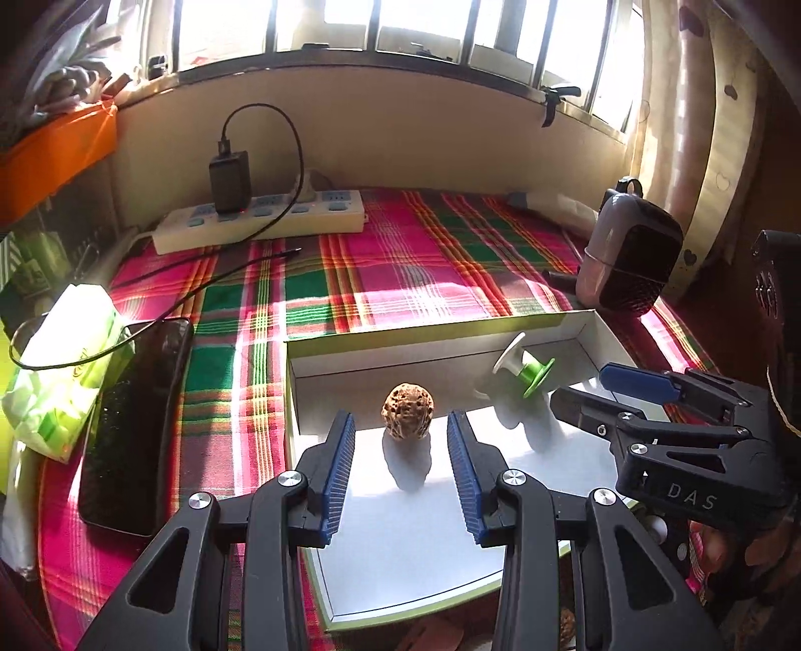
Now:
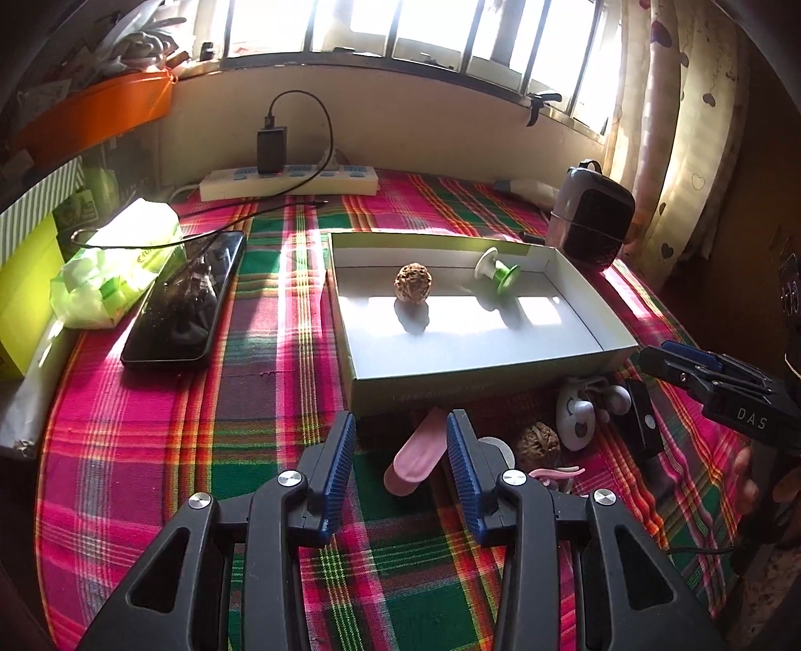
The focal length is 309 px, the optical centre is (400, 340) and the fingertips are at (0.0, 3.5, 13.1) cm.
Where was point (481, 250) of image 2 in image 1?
[502, 333]
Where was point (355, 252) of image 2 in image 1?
[327, 359]
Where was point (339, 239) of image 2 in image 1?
[303, 346]
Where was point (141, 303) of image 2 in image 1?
[86, 436]
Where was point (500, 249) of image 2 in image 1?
[528, 327]
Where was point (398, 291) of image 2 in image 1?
[387, 427]
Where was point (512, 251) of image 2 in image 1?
[542, 324]
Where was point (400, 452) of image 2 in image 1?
out of view
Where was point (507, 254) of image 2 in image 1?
[536, 328]
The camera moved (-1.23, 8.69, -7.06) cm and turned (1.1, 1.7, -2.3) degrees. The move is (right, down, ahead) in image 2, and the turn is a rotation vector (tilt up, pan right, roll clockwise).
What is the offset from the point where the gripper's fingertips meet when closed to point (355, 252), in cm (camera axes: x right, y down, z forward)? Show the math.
Match in image 1: (327, 359)
Lens distortion: small
Without the rotation = (327, 359) rotated by (-1.1, -1.7, 2.3) degrees = (316, 362)
Disparity in y = 362 - 252 = 110 px
Pixels from centre = 362 - 340 = 22 px
Depth = (focal length * move down - pixels from centre * move ahead) / disparity = (309 * 8.69 - 22 * (-7.06)) / 110 = (2685.21 - (-155.32)) / 110 = 2840.53 / 110 = 25.8 cm
Right of the camera ~ -3.9 cm
Down from the camera ~ -7.6 cm
From the fingertips = (right, down, depth) - fingertips = (-3.9, -7.6, 25.8) - (0.0, 3.5, 13.1) = (-3.9, -11.1, 12.7) cm
Between the fingers? no
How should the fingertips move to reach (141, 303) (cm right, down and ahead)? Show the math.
Match in image 1: (86, 436)
Lens distortion: too large to triangulate
Estimated depth ~ 18.1 cm
Right of the camera ~ -20.6 cm
Down from the camera ~ -2.9 cm
From the fingertips = (right, down, depth) - fingertips = (-20.6, -2.9, 18.1) - (0.0, 3.5, 13.1) = (-20.6, -6.4, 5.0) cm
Between the fingers? no
